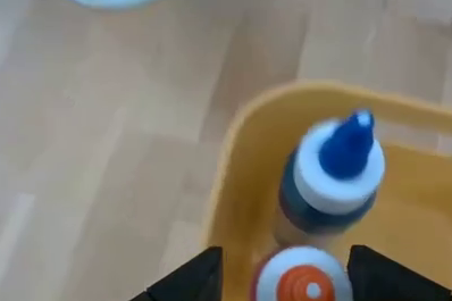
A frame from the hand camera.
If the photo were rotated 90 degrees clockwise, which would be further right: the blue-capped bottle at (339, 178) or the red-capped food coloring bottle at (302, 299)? the blue-capped bottle
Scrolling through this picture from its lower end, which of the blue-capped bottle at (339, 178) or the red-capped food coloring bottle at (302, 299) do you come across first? the red-capped food coloring bottle
